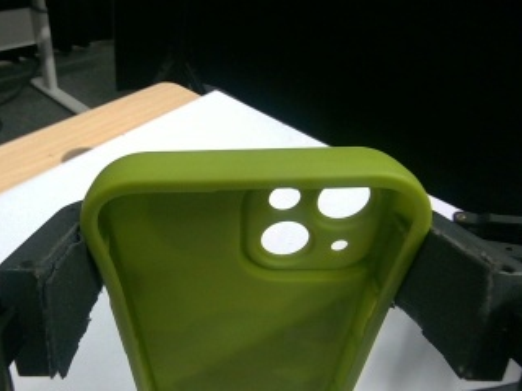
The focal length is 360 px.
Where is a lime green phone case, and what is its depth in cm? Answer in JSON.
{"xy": [247, 315], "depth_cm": 9.9}
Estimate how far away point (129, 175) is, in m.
0.072
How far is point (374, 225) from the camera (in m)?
0.087
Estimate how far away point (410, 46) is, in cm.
87.2
